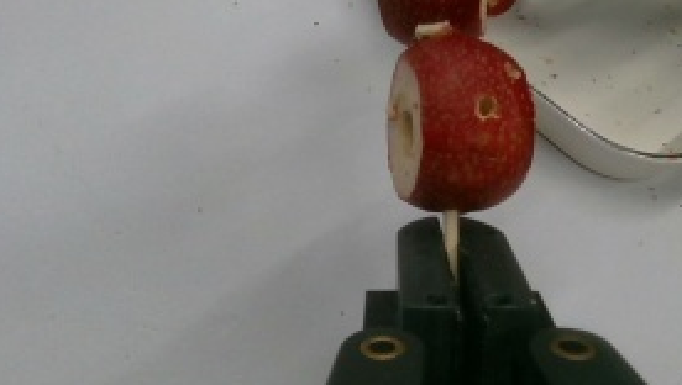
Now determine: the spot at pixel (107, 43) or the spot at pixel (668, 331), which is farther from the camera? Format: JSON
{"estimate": "spot at pixel (107, 43)"}
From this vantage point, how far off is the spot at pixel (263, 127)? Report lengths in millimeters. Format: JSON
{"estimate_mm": 177}
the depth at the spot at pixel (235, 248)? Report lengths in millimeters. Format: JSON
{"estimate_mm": 149}
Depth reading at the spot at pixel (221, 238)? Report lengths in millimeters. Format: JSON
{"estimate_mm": 151}
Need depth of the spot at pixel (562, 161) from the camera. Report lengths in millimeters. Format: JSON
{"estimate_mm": 173}
